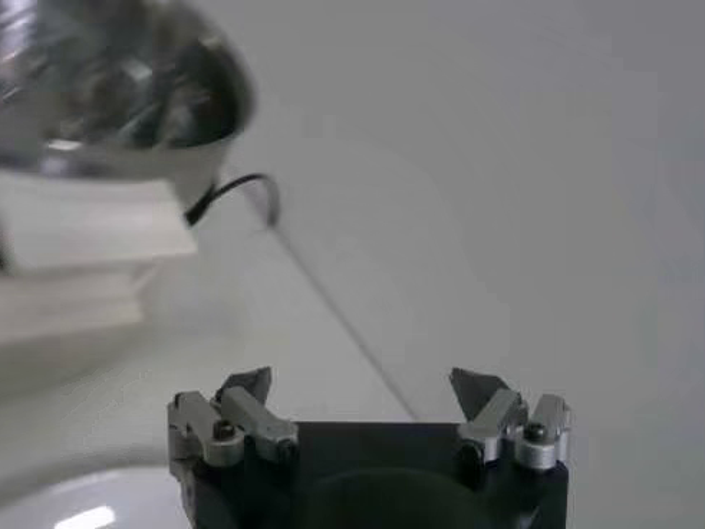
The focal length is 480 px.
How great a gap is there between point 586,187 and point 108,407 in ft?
1.34

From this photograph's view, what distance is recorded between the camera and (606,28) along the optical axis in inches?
14.81

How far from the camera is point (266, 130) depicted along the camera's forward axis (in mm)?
626

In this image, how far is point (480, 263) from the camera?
456mm

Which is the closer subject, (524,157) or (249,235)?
(524,157)

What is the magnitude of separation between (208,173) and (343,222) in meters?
0.33

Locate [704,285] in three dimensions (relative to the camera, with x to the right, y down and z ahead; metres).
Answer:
(0.253, 0.015, 0.346)

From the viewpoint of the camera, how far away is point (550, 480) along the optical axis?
142 mm

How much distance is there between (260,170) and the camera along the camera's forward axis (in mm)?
612

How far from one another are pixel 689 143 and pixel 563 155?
0.284 feet

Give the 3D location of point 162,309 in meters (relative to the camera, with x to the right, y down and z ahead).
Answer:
(-0.167, 0.040, 0.413)

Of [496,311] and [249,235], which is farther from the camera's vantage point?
[249,235]

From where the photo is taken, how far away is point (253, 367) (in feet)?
1.41

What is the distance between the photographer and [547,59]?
15.97 inches

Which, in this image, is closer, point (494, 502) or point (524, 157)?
point (494, 502)

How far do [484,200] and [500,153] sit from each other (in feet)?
0.15

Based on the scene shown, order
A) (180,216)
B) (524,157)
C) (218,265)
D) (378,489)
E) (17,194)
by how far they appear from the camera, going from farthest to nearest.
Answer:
(218,265), (524,157), (180,216), (17,194), (378,489)

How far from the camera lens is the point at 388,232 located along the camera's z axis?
52.3cm

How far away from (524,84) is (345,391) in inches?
12.95

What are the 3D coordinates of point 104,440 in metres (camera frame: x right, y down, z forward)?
(-0.172, 0.122, 0.322)

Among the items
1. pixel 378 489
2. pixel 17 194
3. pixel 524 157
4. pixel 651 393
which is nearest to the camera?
pixel 378 489

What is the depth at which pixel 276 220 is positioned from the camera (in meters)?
0.56

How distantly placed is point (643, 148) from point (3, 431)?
1.601 ft
